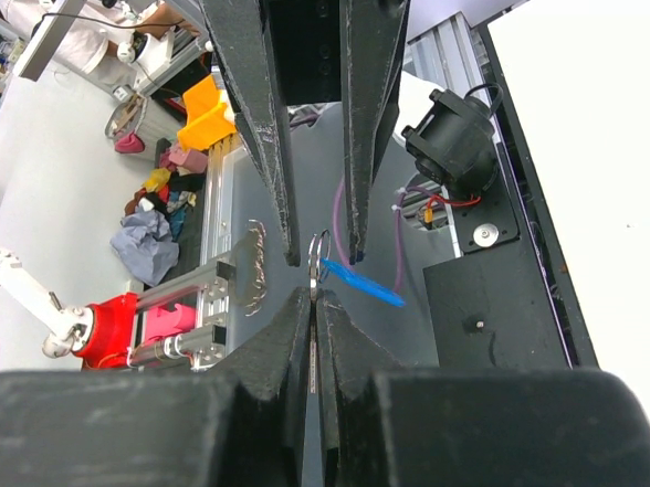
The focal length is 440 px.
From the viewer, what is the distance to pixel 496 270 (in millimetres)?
501

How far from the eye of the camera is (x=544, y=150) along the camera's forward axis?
1.695ft

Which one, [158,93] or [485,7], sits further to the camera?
[158,93]

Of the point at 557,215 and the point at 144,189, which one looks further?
the point at 144,189

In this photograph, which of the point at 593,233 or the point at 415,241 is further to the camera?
the point at 415,241

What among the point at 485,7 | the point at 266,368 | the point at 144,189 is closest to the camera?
the point at 266,368

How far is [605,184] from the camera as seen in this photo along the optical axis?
0.46 m

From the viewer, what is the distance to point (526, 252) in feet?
1.60

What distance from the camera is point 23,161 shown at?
2.14 metres

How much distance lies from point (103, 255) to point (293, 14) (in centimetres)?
246.1

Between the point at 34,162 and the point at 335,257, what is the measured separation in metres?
2.18

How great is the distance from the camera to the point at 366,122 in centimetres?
13.4

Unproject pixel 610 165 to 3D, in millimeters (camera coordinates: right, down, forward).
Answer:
(308, -85, 466)

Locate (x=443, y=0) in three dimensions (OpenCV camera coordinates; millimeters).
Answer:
(178, -365, 647)

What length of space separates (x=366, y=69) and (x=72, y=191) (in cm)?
255.2

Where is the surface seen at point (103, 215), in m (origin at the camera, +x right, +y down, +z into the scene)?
(-1.222, -0.152, 2.377)

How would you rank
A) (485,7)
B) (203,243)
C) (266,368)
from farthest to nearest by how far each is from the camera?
1. (203,243)
2. (485,7)
3. (266,368)

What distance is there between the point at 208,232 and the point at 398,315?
0.48 m

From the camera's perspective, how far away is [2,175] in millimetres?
2042

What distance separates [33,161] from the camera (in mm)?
2177

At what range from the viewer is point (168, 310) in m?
0.87

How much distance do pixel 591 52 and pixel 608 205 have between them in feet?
0.67

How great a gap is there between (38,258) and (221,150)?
1595 millimetres
